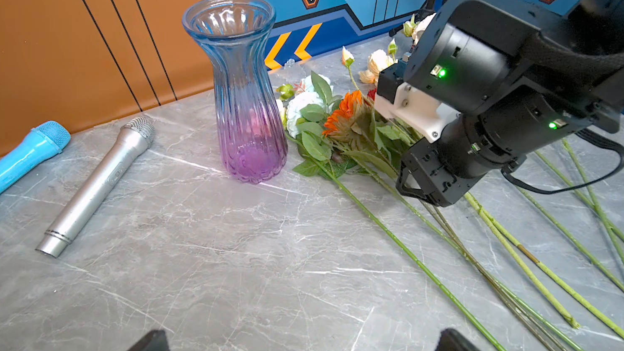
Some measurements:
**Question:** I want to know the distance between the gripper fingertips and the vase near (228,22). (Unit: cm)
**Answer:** ~34.2 cm

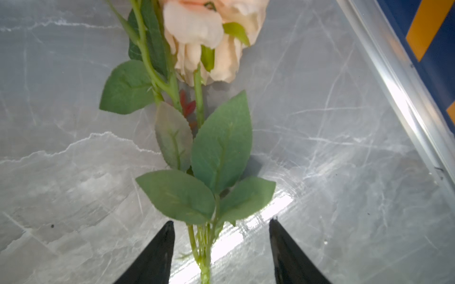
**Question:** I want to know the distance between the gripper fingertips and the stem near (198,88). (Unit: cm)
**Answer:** ~8.0 cm

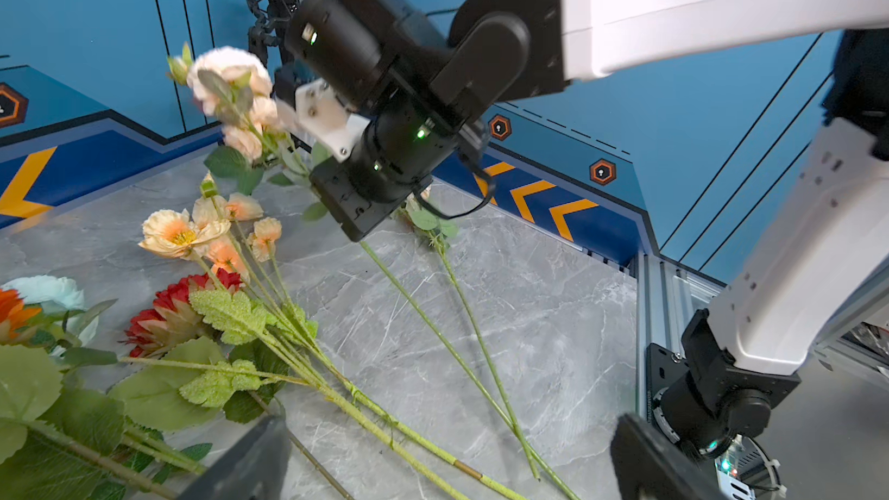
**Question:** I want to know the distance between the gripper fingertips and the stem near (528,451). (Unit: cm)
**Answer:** ~31.1 cm

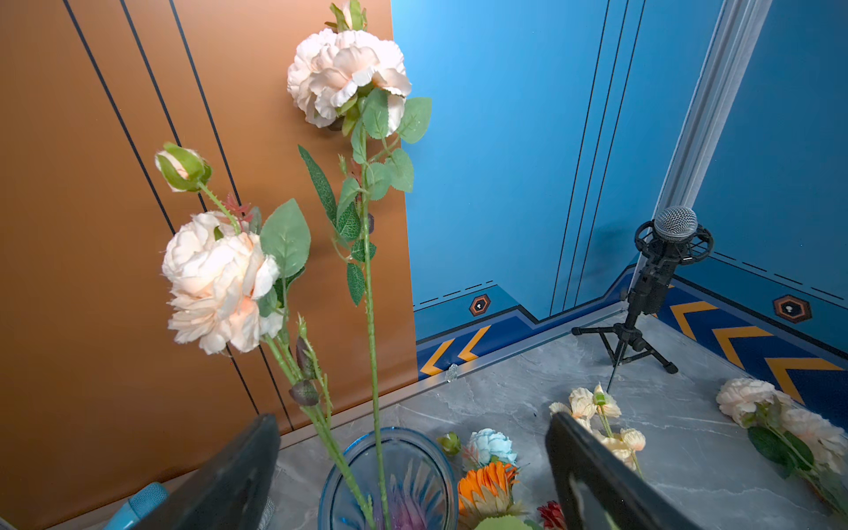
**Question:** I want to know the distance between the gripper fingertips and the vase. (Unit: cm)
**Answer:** ~18.7 cm

